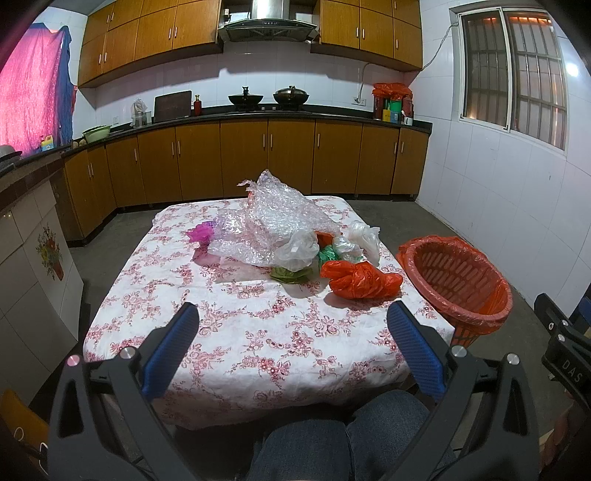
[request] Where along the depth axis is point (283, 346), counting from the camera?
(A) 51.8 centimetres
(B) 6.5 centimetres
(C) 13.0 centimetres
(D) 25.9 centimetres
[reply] D
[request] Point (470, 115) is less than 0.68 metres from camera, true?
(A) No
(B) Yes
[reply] A
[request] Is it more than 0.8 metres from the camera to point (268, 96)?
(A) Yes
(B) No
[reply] A
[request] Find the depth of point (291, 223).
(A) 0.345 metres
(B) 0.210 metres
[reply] A
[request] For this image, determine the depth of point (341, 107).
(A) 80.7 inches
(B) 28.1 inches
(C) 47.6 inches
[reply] A
